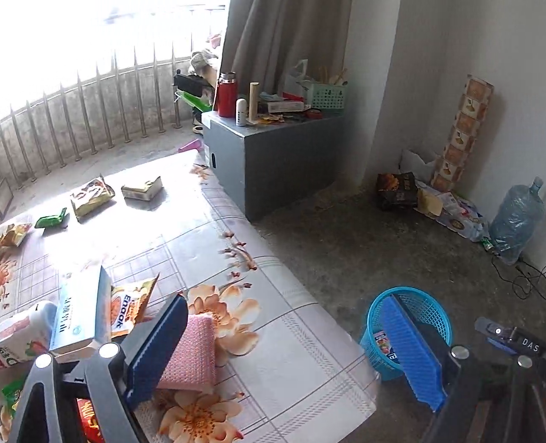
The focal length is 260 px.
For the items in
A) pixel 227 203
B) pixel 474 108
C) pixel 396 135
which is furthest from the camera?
pixel 396 135

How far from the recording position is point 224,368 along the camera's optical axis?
24.1cm

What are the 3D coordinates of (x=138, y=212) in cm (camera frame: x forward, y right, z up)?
(42.1, -23.9, 1.7)

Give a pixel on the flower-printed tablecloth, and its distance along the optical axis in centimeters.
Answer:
[281,351], 25.8 centimeters

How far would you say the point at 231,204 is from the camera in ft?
1.53

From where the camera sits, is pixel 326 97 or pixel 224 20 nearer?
pixel 224 20

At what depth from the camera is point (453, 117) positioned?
118.1 cm

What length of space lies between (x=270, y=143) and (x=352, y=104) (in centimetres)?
54.3

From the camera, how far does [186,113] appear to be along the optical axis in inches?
76.50

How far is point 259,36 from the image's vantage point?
2.996ft

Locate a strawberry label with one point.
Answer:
[12, 340]

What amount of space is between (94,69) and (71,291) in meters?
1.86

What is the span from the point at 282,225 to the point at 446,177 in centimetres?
96.1

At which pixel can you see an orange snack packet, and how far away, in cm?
[131, 311], 24.3 cm

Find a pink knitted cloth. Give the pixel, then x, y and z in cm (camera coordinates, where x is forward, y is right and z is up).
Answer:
(192, 355), at (22.0, -7.9, -12.9)

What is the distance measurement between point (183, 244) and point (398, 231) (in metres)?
1.02

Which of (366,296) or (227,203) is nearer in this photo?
(227,203)

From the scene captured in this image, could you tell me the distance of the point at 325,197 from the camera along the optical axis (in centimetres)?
126.4

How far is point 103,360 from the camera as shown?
6.0 centimetres

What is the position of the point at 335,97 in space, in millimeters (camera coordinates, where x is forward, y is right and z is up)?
(1061, 277, 561)

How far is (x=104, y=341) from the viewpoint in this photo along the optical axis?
203mm
